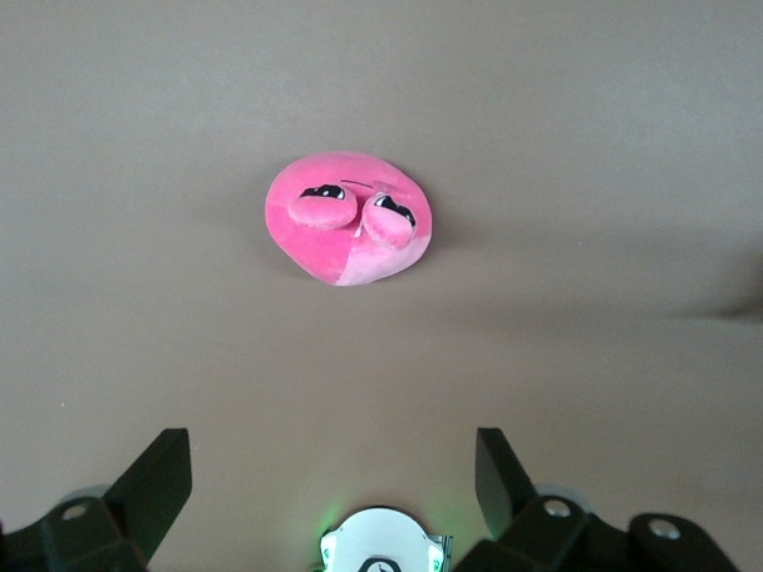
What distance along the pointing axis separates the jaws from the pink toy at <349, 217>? ~27.9 cm
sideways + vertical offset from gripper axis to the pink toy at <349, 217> left by 0.4 cm, then up by 9.0 cm
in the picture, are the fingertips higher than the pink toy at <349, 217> no
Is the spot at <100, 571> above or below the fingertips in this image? below
